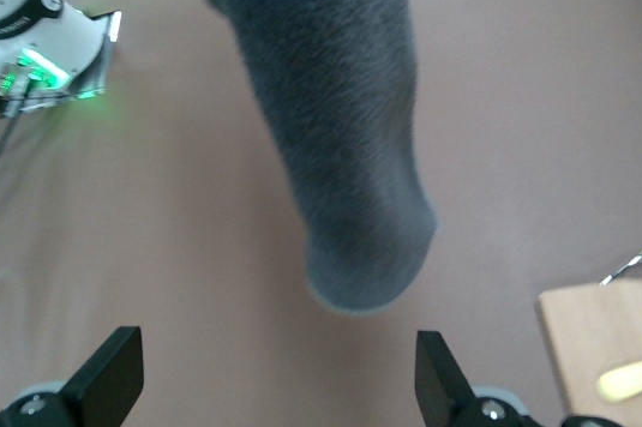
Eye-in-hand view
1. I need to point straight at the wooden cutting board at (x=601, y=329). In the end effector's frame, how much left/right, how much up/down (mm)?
281 mm right, 119 mm down
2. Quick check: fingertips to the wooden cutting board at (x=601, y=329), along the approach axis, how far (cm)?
around 25.0 cm
